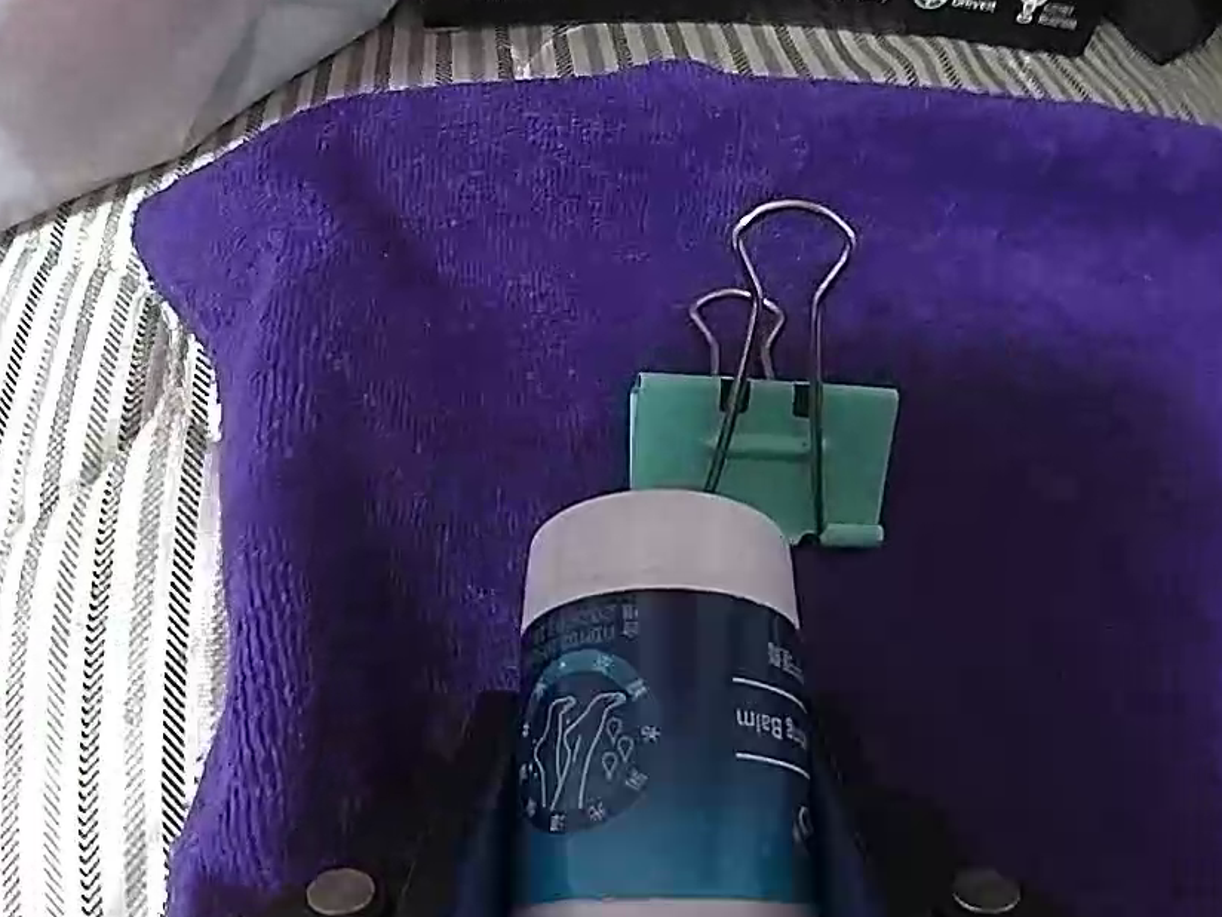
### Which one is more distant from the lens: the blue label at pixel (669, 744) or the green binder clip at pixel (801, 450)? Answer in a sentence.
Between the blue label at pixel (669, 744) and the green binder clip at pixel (801, 450), the greater distance from the camera belongs to the green binder clip.

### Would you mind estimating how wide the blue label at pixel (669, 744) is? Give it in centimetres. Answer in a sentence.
Edge to edge, the blue label at pixel (669, 744) spans 3.2 cm.

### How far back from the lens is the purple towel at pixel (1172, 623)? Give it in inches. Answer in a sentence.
Looking through the camera, the purple towel at pixel (1172, 623) is about 5.8 in away.

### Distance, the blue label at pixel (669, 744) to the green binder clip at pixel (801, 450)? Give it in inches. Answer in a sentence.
The estimated distance from the green binder clip at pixel (801, 450) to the blue label at pixel (669, 744) is 2.4 in.

